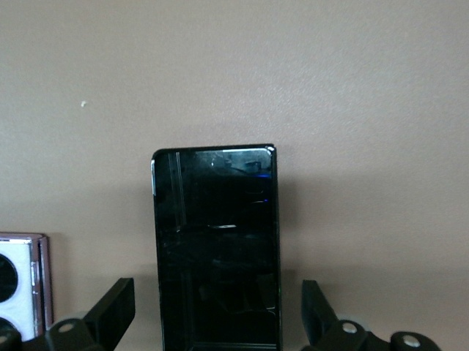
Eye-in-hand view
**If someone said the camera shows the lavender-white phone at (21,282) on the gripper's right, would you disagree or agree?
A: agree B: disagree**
B

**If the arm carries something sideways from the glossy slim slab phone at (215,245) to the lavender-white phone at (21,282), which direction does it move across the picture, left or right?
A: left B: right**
A

